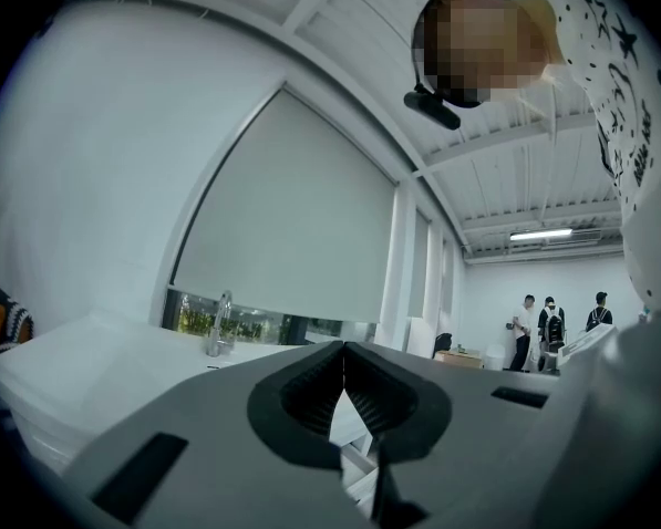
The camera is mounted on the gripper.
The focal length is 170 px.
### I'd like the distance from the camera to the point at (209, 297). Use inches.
27.9 inches

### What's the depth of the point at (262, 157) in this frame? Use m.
0.867 meters

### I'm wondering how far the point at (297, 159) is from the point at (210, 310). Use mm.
1089 millimeters

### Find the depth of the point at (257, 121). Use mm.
825 millimeters

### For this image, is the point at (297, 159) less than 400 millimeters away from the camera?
no

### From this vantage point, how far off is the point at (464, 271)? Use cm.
334.5 centimeters

